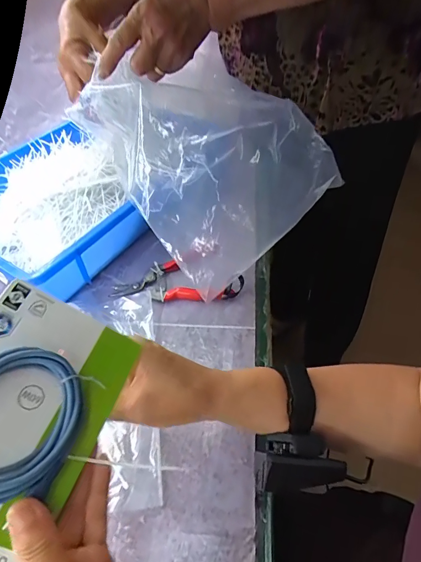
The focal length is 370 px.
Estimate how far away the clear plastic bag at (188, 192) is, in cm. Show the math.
Edge pixels: (95, 66), (253, 264)
Physical size: about 36.4 cm
Apparent size = sqrt((253 - 95)^2 + (264 - 66)^2) = 253 px
Distance from the camera = focal length * physical size / apparent size = 370 * 36.4 / 253 = 53.2 cm
